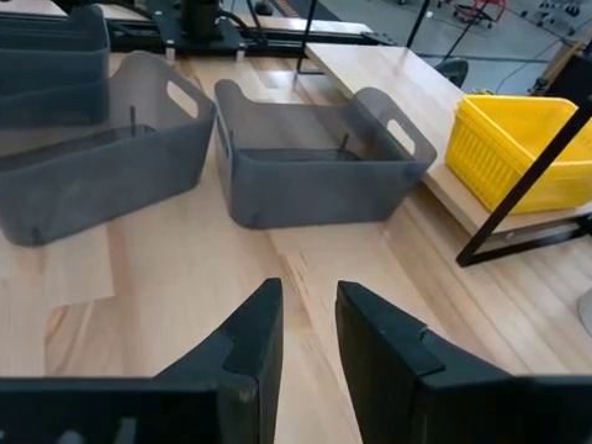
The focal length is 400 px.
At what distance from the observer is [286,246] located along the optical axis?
36.8 centimetres

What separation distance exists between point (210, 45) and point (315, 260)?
399mm

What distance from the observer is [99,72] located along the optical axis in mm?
388

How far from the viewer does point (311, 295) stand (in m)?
0.335

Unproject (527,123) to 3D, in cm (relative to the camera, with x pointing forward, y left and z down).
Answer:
(45.6, -25.8, -11.0)

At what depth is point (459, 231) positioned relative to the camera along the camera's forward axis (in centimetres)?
44.0

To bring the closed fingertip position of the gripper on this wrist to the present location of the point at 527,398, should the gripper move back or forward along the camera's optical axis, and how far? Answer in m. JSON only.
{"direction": "back", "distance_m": 0.069}

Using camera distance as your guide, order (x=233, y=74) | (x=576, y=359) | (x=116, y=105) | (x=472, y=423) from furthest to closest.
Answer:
(x=233, y=74) → (x=116, y=105) → (x=576, y=359) → (x=472, y=423)

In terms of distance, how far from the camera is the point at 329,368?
0.957 ft

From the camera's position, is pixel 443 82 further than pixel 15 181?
Yes

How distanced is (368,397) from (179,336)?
8.90 inches

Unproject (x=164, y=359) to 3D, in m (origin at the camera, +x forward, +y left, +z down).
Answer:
(0.267, 0.090, 0.094)

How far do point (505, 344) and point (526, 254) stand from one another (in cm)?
13.6

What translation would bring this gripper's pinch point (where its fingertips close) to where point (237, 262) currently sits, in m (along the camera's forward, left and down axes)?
(0.231, 0.056, 0.015)

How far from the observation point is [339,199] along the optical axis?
37.6 cm

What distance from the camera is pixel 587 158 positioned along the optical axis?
16.99 inches

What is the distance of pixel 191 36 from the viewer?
1.924 feet

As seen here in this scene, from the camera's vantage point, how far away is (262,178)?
0.327 m

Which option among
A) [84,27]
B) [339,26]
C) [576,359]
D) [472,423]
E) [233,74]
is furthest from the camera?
[339,26]

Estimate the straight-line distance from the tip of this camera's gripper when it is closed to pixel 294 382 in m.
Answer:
0.193

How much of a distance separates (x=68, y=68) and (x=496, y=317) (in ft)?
1.518

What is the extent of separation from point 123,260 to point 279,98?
0.342m

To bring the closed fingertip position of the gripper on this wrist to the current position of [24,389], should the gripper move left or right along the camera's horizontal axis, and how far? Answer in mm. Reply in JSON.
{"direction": "left", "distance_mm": 29}

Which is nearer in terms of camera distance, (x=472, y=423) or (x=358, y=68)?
(x=472, y=423)

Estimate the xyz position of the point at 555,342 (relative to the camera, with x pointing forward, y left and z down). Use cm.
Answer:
(36.0, -22.9, 10.6)

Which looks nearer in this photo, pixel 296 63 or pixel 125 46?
pixel 125 46

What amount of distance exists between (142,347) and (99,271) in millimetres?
74
